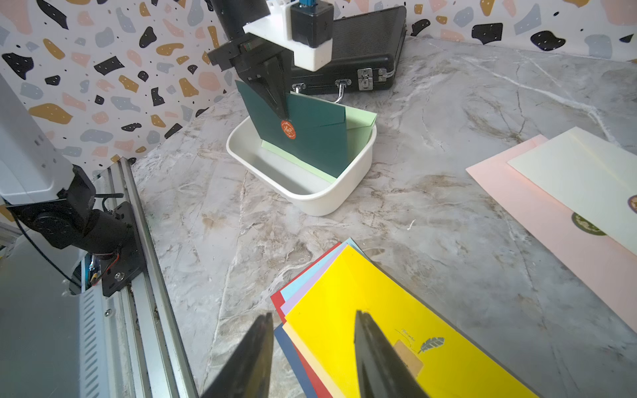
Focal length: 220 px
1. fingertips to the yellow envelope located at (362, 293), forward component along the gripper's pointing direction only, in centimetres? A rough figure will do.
12 centimetres.
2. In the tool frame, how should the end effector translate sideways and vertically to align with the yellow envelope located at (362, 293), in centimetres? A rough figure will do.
Right 5 centimetres, then down 11 centimetres.
